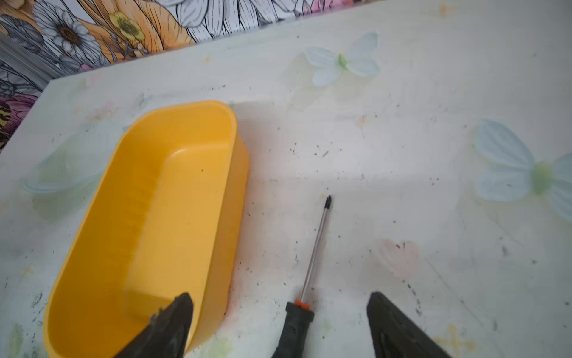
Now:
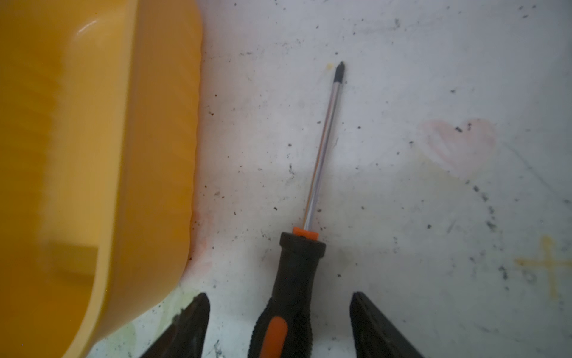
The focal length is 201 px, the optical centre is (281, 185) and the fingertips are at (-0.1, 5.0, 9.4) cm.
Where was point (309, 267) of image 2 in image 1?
[303, 329]
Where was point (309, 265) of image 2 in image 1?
[303, 327]
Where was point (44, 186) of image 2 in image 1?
[133, 250]
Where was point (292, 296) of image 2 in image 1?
[292, 350]
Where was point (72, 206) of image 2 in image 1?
[149, 266]
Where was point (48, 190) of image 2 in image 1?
[135, 252]
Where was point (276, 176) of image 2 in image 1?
[287, 261]
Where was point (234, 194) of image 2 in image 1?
[259, 270]
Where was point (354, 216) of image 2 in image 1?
[334, 295]
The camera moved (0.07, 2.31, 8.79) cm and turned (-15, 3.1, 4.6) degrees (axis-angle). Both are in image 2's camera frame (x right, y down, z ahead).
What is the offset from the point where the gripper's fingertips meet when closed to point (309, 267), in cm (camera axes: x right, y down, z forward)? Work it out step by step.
Match in image 1: (303, 329)
Lens distortion: small, but non-square pixels can throw off triangulation
Estimated depth ≈ 10.3 cm
Right of the camera ≈ 1.4 cm
Down from the camera ≈ 3.9 cm
Offset = (right, down, depth) − fingertips = (1.4, 3.9, 10.3) − (-0.1, 5.0, 9.4) = (1.5, -1.1, 0.9) cm
Is that point where the fingertips would close? maybe
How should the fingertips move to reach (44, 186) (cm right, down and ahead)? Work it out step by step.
Match in image 1: (133, 250)
Lens distortion: small
With the camera's turn undone = (133, 250) rotated by (15, -3.1, -4.6) degrees = (128, 208)
Shift in x = 128 − 44 = 84 px
Pixels from centre = 128 − 281 = -153 px
Depth = (focal length × move right − pixels from centre × move ahead) ÷ shift = (201 × 0.07 − (-153) × 8.79) ÷ 84 = (14.07 − (-1344.87)) ÷ 84 = 1358.94 ÷ 84 = 16.2 cm
Right of the camera = (x − centre x) × depth ÷ focal length = (44 − 281) × 16.2 ÷ 201 = -19.1 cm
Down from the camera = (y − centre y) × depth ÷ focal length = (186 − 185) × 16.2 ÷ 201 = 0.1 cm
Offset = (right, down, depth) − fingertips = (-19.1, 0.1, 16.2) − (-0.1, 5.0, 9.4) = (-19.0, -4.9, 6.8) cm
Is that point where the fingertips would close? no
